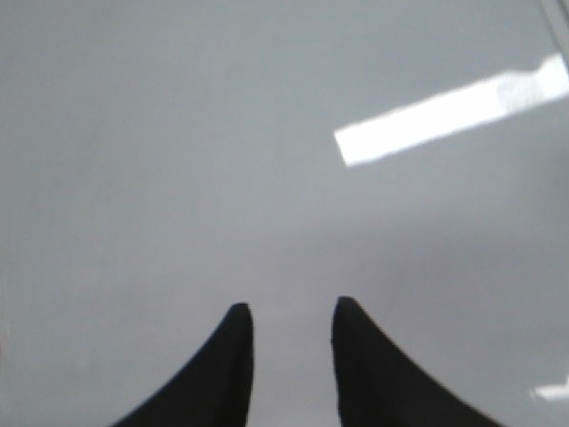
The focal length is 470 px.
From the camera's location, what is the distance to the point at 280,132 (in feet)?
1.110

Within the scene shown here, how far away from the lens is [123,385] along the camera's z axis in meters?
0.353

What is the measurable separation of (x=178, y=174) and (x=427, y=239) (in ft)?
0.641

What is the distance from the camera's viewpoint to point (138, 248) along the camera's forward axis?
1.219 feet

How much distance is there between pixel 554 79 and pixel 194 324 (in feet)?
0.925

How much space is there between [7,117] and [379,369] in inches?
19.34

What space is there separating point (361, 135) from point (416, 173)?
0.045 metres

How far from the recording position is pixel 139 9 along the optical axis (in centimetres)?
41.6

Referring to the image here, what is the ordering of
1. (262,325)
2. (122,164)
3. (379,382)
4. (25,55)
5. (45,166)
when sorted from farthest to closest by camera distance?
1. (25,55)
2. (45,166)
3. (122,164)
4. (262,325)
5. (379,382)

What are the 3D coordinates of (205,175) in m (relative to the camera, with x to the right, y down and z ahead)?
(-0.060, -0.029, 0.358)

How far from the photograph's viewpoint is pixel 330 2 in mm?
343

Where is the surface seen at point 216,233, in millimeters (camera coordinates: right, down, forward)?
(-50, 14, 345)

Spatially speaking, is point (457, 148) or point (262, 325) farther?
point (262, 325)

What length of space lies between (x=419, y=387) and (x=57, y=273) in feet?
1.279

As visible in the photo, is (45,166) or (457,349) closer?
(457,349)

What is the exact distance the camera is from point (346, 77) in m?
0.327

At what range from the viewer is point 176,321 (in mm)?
345

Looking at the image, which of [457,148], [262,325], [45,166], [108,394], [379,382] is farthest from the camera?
[45,166]

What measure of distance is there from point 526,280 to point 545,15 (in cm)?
16.2

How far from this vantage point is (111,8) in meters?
0.432

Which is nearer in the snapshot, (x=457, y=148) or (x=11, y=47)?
(x=457, y=148)

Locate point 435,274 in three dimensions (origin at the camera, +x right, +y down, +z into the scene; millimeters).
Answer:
(91, 37, 281)

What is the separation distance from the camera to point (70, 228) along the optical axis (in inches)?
15.94
